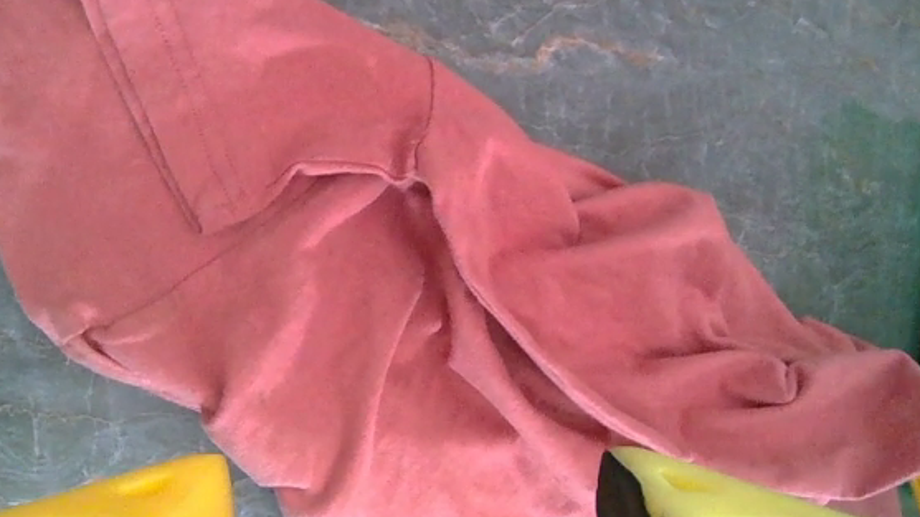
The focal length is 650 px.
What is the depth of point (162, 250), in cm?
22.5
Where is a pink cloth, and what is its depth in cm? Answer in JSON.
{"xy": [260, 212], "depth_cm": 23.7}
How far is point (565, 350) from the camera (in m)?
0.290
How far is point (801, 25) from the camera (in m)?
0.415
